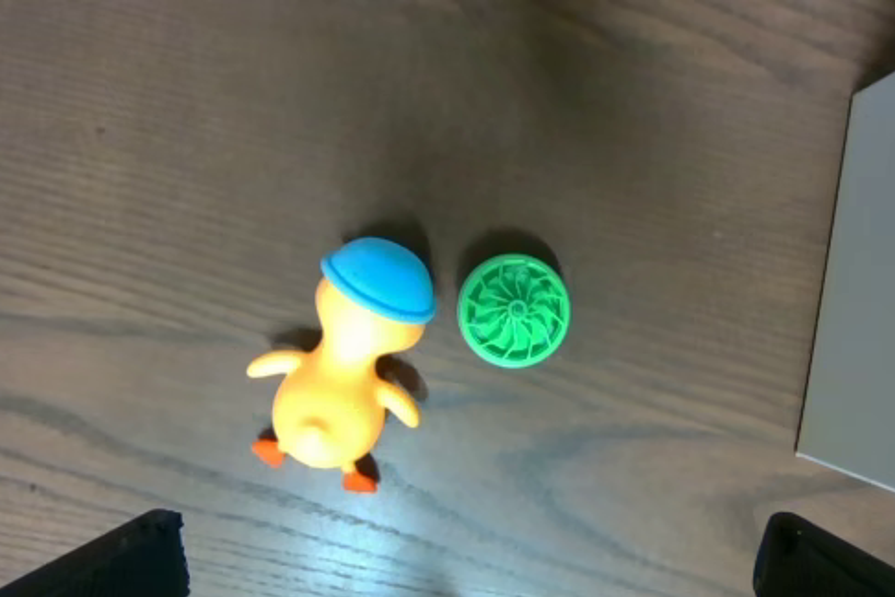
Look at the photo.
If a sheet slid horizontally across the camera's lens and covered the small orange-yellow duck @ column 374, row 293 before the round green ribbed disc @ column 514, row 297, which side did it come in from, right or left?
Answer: left
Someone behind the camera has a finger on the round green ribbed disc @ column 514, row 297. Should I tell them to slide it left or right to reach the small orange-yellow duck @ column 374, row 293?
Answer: left
